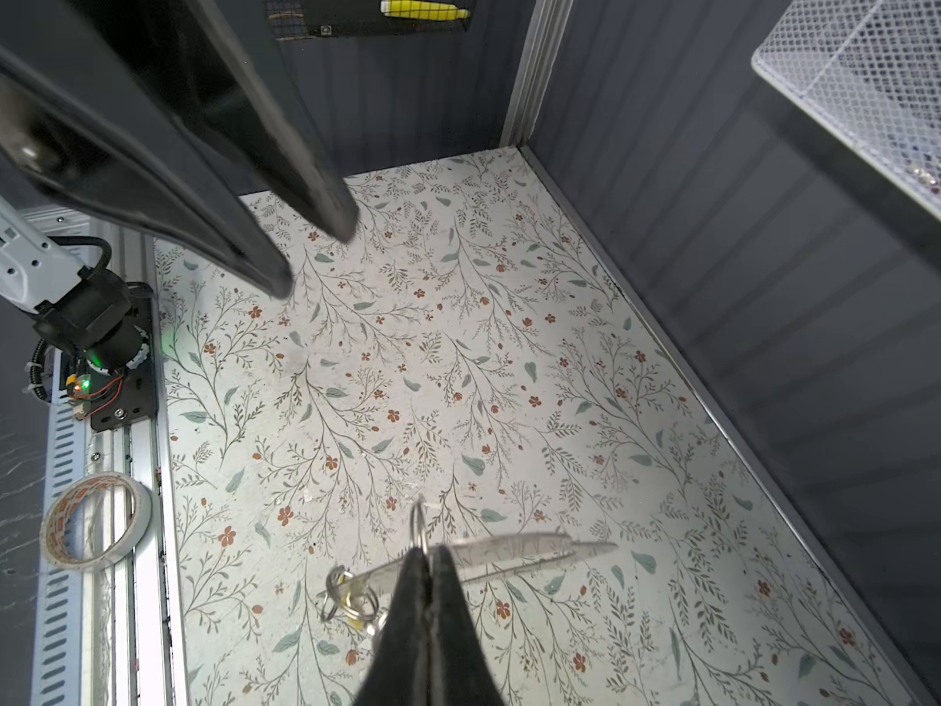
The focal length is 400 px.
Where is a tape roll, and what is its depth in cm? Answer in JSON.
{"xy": [103, 481], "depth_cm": 44.5}
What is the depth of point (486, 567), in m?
0.453
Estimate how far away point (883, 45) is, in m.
0.284
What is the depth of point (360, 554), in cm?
44.8
